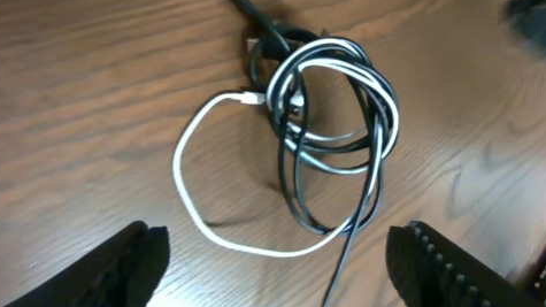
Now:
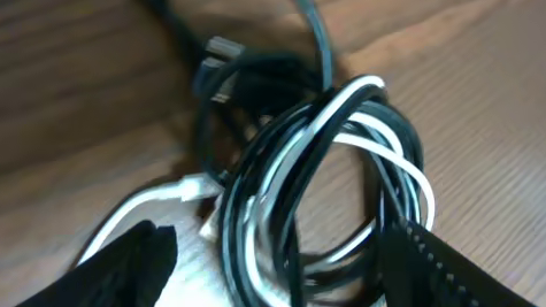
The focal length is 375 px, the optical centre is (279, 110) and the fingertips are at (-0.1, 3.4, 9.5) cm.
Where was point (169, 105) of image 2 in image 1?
[232, 53]
